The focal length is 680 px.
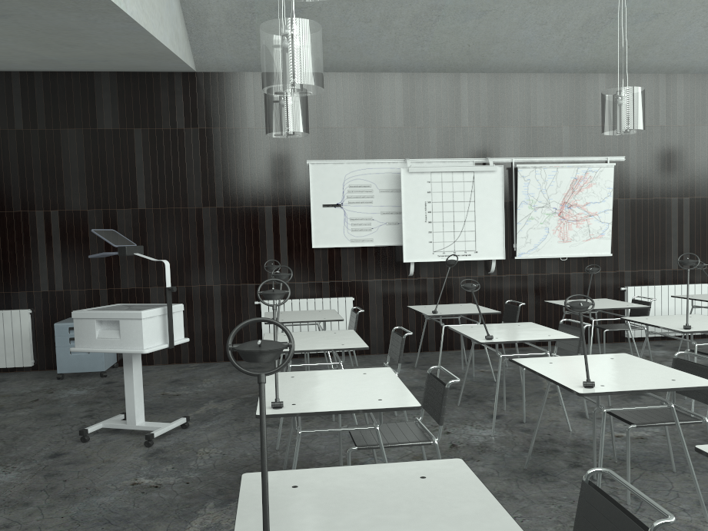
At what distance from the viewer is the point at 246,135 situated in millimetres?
7689

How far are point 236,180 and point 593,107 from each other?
4.32 meters

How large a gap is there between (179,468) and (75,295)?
4.01 meters

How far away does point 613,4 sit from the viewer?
6.86m

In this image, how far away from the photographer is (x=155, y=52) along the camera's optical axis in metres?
5.82

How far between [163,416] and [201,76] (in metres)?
3.99

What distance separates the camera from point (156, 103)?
7.57 m

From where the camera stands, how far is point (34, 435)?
196 inches

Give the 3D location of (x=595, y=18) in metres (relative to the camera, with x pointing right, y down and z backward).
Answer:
(2.50, -2.56, -7.07)

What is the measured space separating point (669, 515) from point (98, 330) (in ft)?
12.9

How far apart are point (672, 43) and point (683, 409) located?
5.49 metres

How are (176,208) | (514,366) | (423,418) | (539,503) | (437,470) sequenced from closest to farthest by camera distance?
(437,470) < (539,503) < (423,418) < (514,366) < (176,208)

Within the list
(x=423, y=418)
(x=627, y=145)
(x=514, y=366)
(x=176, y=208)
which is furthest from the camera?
(x=627, y=145)

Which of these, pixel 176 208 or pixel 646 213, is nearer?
pixel 176 208

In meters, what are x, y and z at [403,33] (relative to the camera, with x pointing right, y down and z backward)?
(0.52, -2.42, -7.15)

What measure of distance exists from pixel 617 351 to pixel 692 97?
129 inches

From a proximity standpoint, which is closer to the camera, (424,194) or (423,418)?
(423,418)

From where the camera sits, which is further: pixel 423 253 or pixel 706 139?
pixel 706 139

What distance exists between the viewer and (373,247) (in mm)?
7885

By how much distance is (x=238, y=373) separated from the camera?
705cm

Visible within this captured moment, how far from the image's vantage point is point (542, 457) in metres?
4.15

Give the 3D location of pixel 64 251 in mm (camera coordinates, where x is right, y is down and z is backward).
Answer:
(-3165, -150, -7491)

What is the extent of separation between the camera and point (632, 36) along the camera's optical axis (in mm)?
7431
